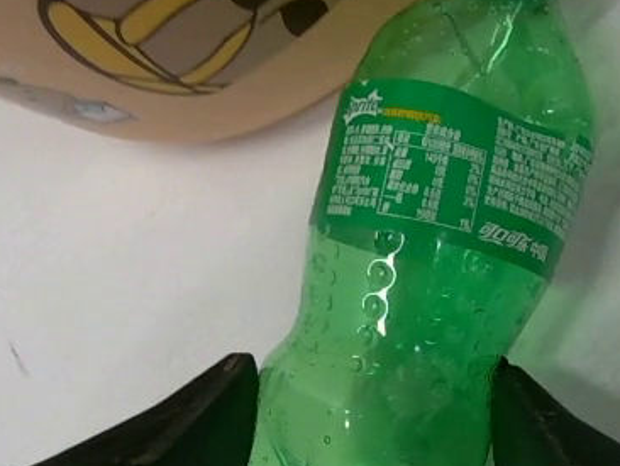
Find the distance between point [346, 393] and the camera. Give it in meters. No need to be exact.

About 0.13 m.

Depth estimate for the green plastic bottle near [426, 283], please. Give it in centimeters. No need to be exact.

About 13 cm.

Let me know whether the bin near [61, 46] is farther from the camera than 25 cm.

No.

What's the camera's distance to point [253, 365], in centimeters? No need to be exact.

About 15 cm.

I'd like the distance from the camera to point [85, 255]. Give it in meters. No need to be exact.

About 0.26 m.

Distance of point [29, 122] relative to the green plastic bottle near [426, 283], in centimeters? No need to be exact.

About 22 cm.

